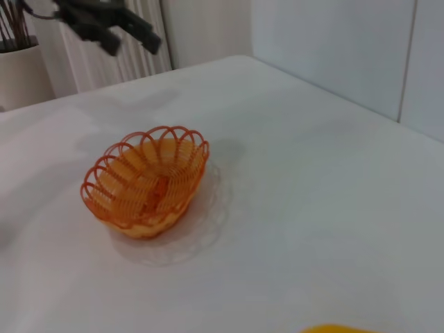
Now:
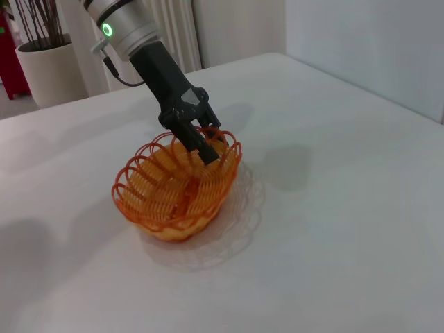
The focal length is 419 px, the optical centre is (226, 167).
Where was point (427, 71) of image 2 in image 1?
[384, 73]
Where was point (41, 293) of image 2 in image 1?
[10, 292]
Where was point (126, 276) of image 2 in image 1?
[96, 273]
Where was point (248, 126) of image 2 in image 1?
[216, 126]
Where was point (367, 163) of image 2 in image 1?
[329, 160]
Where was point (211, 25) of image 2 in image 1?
[180, 27]
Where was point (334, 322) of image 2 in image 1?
[297, 309]
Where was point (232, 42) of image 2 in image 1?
[202, 45]
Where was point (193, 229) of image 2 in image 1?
[162, 226]
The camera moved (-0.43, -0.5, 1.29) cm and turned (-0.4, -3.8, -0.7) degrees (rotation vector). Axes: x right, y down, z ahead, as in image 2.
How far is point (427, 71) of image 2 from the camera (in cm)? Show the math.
Match in image 1: (384, 73)
Lens distortion: small
With the camera's turn undone = (384, 73) rotated by (0.4, 3.8, 0.7) degrees = (418, 69)
Shift in x = 418 - 427 = -9 px, too small to triangulate
Depth ≈ 53.4 cm
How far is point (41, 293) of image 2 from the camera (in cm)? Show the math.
Match in image 1: (10, 292)
Lens distortion: small
With the camera's turn undone = (10, 292) rotated by (0.4, 3.8, 0.7) degrees = (43, 283)
Shift in y = 283 - 293 = -10 px
Pixels from centre = 283 - 167 = 116 px
Depth = (focal length · move down - pixels from centre · move ahead) / shift = (419 · (-0.5) - 116 · 1.29) / (-10) = (-209.5 - 149.64) / (-10) = -359.14 / (-10) = 35.9 cm
